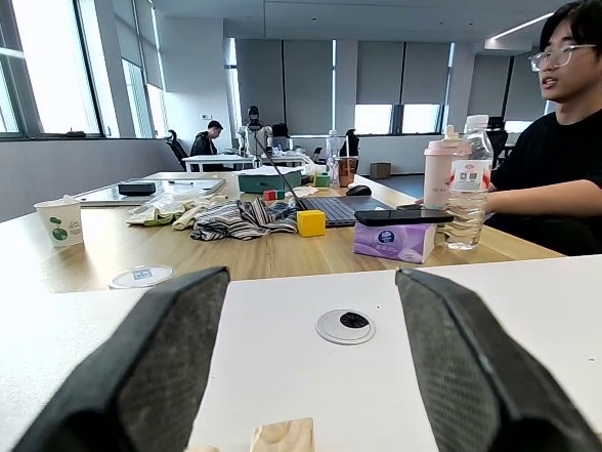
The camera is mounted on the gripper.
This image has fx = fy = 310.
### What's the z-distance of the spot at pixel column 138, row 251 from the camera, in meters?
0.585 meters

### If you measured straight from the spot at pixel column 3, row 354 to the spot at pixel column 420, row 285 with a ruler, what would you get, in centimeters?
38.3 centimeters

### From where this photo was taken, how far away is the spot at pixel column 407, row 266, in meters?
0.499 meters

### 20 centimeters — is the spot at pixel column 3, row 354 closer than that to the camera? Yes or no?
no

